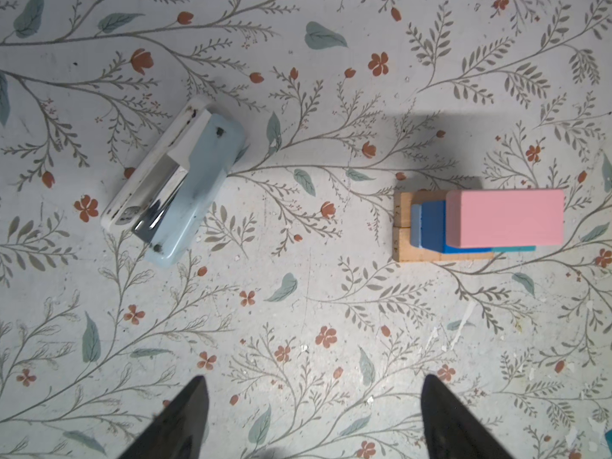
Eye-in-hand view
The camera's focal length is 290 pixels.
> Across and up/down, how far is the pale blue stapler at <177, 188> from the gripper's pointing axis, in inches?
3.3in to the left, 1.0in up
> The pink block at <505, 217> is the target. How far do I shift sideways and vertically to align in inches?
4.1in to the right, 0.9in up
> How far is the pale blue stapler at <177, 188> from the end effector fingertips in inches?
5.7in
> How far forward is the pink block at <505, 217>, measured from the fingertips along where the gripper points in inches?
3.1in
